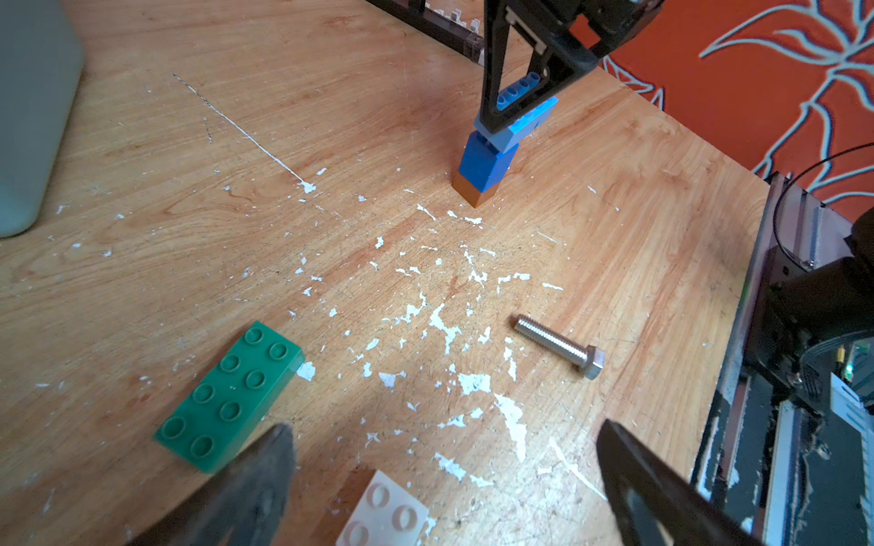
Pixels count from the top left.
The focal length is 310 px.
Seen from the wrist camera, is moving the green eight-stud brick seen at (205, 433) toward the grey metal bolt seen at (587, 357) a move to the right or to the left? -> Right
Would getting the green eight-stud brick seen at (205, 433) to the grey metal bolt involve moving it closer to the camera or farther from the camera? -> Farther
